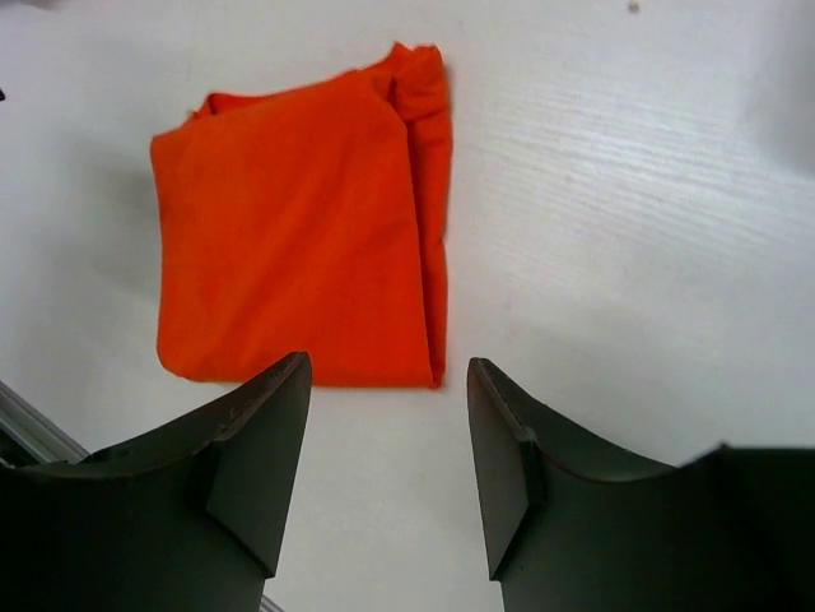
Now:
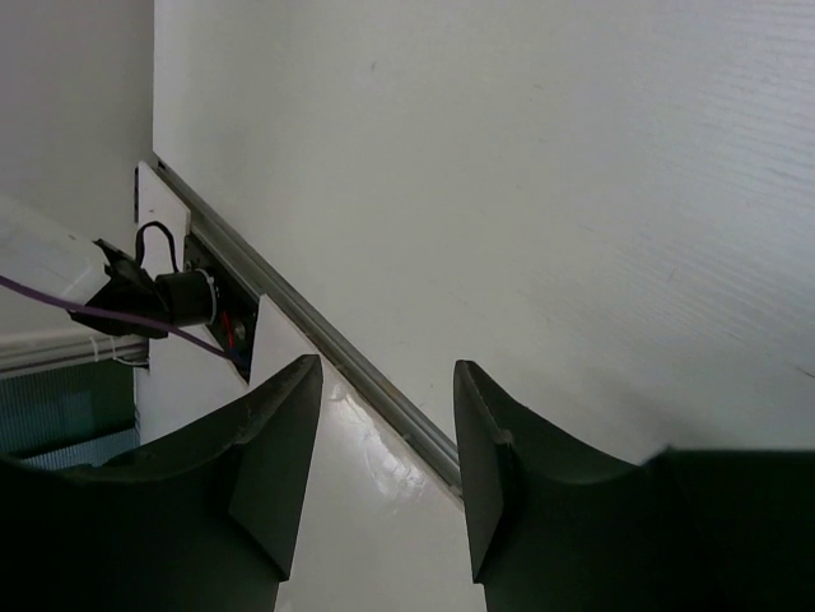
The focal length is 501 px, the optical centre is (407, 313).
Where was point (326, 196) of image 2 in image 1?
[155, 397]
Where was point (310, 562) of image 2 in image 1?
out of view
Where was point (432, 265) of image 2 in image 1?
hidden
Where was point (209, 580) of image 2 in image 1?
on the gripper
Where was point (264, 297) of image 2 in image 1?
hidden
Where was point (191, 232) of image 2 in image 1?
out of view
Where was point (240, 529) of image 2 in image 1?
on the gripper
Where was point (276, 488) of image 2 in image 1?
on the gripper
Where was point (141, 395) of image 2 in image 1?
out of view
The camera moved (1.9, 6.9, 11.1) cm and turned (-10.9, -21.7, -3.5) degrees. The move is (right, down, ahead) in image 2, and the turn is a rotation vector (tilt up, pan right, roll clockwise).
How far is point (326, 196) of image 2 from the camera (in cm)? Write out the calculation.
Same point in image 1: (155, 397)
Lens distortion: small
With the camera's turn undone = (155, 397) rotated by (10.9, 21.7, 3.5) degrees = (364, 288)
Disparity in y = 288 - 196 = 92 px
Pixels from centre = 288 - 313 = -25 px
Depth = (focal length * move down - pixels from centre * move ahead) / disparity = (501 * 6.9 - (-25) * 11.1) / 92 = (3456.9 - (-277.5)) / 92 = 3734.4 / 92 = 40.6 cm
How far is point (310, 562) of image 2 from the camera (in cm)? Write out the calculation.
Same point in image 1: out of view, so can't triangulate
Depth by eye ≈ 51.8 cm
